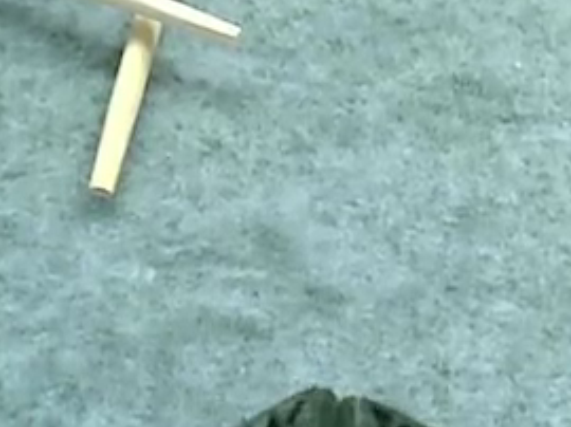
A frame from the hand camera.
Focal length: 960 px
As far as I can tell, point (x=498, y=379) is 18.8 centimeters from the camera.
The real-world distance between point (x=419, y=277) and point (x=430, y=53) is approximately 5.6 centimeters.
Along the camera's viewing axis, point (x=517, y=199) is 20.6 centimeters out.
